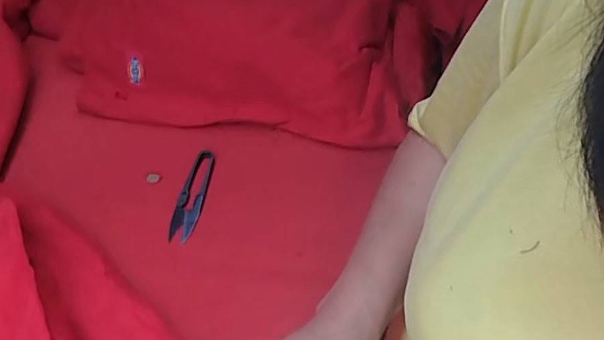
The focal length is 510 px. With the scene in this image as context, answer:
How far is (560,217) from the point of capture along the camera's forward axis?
0.207 metres

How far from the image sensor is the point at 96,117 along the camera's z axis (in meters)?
0.515

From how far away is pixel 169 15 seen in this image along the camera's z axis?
54.2 cm

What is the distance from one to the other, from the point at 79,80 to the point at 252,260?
278mm

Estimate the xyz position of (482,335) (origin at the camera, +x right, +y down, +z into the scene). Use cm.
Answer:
(7.9, 7.2, 22.8)

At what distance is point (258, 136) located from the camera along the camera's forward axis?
52.6 cm

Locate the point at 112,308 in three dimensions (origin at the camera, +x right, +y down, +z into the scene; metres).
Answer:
(-0.146, 0.107, 0.386)

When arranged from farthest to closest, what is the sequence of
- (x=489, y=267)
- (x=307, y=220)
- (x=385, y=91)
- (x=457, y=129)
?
(x=385, y=91) > (x=307, y=220) > (x=457, y=129) > (x=489, y=267)

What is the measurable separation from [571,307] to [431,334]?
0.072 metres

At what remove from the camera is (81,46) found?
0.543 m

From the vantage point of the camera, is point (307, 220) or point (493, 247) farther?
point (307, 220)

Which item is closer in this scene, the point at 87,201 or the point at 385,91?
the point at 87,201

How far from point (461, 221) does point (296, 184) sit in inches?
10.26

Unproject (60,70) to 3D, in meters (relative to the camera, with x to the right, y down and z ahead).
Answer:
(-0.268, -0.110, 0.545)

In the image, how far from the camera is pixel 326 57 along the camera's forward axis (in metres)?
0.530

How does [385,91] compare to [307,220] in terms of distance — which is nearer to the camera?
[307,220]

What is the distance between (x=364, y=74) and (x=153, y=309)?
31.3 cm

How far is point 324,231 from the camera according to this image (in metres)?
0.476

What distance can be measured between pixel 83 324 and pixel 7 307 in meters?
0.053

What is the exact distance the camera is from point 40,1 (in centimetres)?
59.5

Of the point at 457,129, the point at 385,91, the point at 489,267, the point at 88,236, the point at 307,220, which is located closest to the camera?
the point at 489,267

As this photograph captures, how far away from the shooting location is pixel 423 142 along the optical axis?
40.1cm

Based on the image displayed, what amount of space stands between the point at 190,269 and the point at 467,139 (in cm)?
26.5
